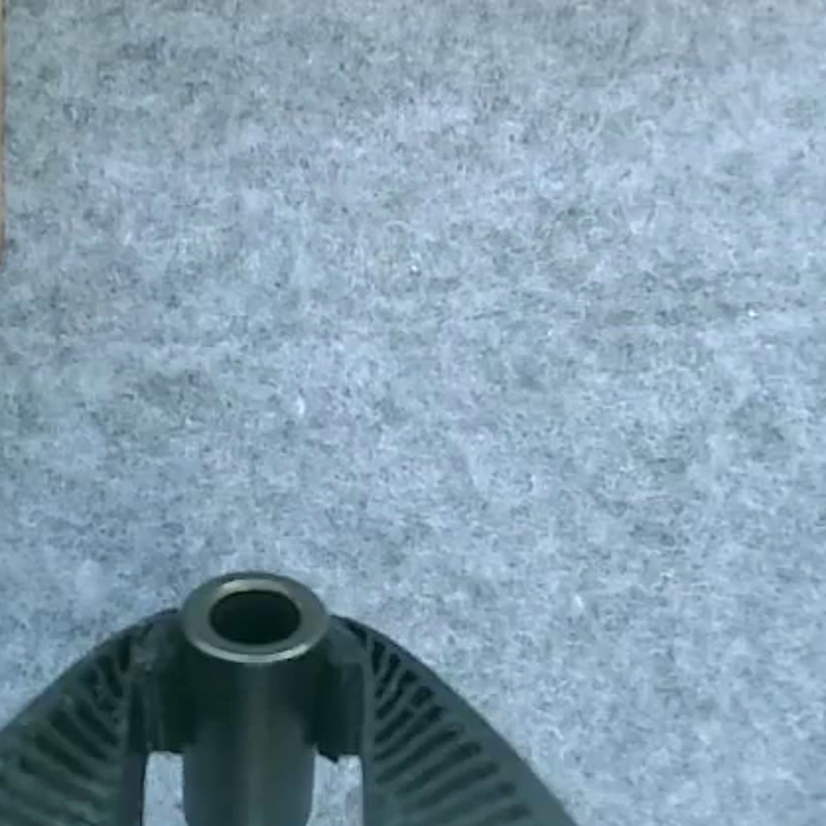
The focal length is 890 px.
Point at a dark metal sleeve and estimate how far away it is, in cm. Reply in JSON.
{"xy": [253, 629], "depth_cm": 12.0}
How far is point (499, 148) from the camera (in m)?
0.173
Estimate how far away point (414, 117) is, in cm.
17.4
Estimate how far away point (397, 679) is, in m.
0.110
